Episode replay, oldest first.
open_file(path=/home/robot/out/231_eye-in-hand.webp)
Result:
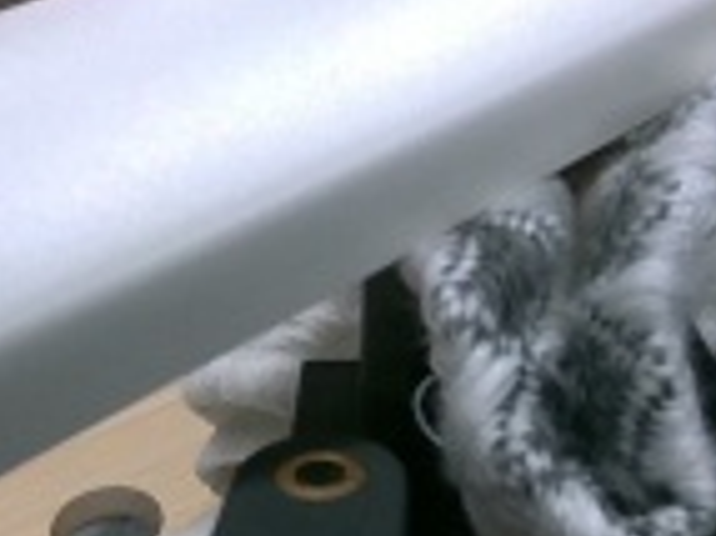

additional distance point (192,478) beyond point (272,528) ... 46.8 cm
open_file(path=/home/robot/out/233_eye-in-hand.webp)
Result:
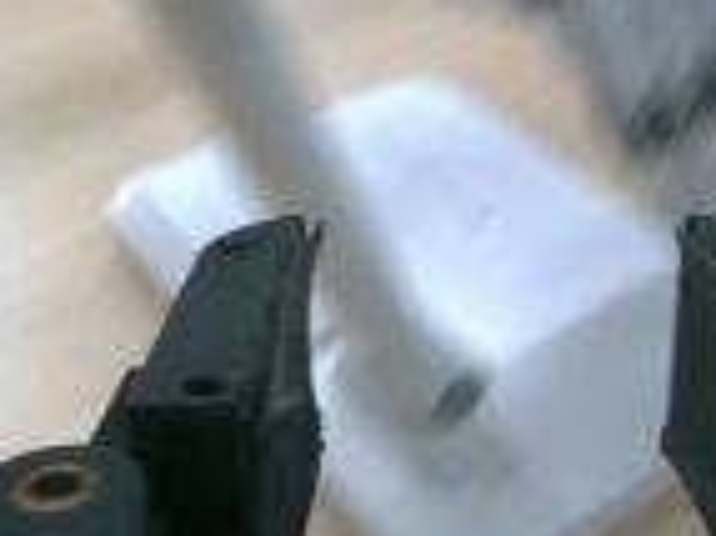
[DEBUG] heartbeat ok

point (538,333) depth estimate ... 26.9 cm
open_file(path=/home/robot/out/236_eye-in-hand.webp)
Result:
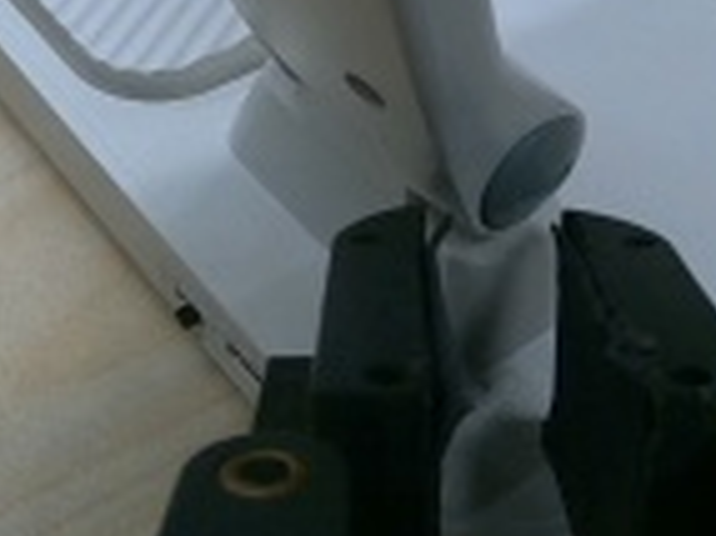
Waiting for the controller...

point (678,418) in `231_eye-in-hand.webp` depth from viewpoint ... 7.3 cm
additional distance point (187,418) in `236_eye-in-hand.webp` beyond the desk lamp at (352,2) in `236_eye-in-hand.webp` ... 6.2 cm
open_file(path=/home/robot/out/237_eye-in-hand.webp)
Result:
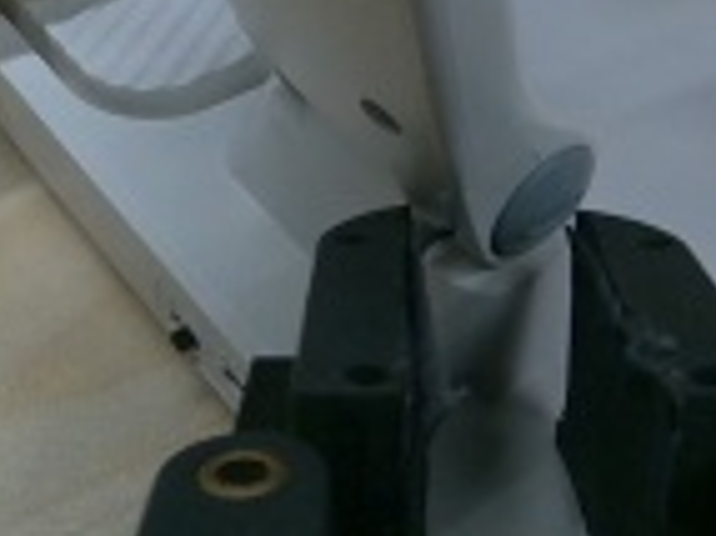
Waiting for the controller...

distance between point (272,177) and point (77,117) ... 2.9 cm
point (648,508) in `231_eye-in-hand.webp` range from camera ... 7.2 cm
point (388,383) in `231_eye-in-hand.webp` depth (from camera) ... 8.7 cm
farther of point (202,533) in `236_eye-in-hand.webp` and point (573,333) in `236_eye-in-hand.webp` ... Point (573,333) in `236_eye-in-hand.webp`
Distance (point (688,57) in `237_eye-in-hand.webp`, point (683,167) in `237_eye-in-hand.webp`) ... 2.4 cm
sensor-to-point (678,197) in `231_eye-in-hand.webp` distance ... 8.2 cm
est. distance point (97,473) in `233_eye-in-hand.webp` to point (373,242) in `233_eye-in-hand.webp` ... 11.8 cm
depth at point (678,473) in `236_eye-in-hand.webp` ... 7.1 cm
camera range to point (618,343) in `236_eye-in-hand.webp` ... 7.8 cm
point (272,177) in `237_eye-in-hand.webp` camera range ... 12.7 cm
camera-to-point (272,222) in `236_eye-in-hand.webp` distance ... 12.9 cm
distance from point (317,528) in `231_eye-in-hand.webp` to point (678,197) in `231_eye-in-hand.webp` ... 3.7 cm
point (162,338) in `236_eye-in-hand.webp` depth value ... 13.9 cm
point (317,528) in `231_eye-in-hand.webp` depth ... 6.8 cm
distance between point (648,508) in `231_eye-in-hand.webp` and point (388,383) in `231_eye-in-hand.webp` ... 2.4 cm
